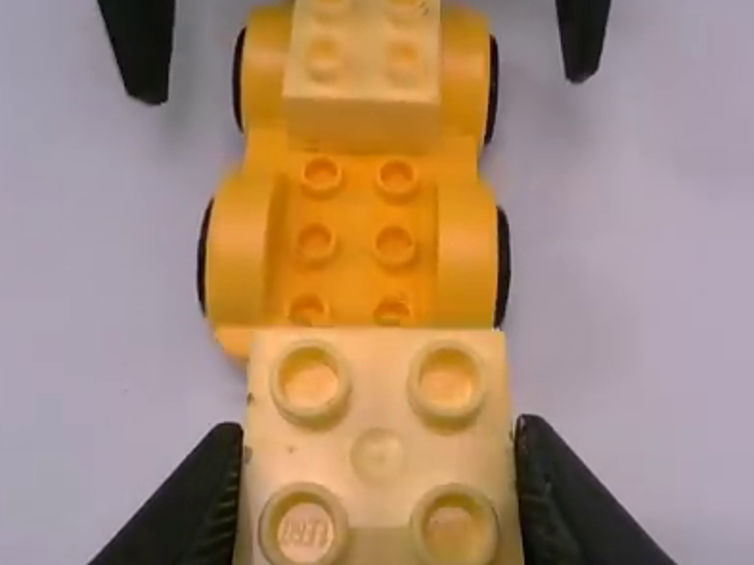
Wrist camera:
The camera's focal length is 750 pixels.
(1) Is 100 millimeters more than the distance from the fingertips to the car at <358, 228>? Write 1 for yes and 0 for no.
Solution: 1
